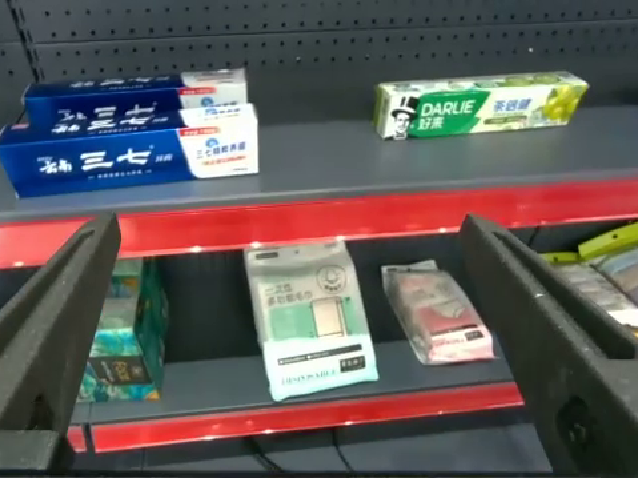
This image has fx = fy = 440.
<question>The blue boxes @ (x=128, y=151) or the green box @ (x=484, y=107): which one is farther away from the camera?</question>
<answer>The green box</answer>
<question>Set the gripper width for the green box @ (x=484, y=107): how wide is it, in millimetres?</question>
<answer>About 61mm</answer>
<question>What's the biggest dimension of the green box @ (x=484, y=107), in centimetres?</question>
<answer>About 22.7cm</answer>
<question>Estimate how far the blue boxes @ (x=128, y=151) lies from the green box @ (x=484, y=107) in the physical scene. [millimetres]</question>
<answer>About 368mm</answer>
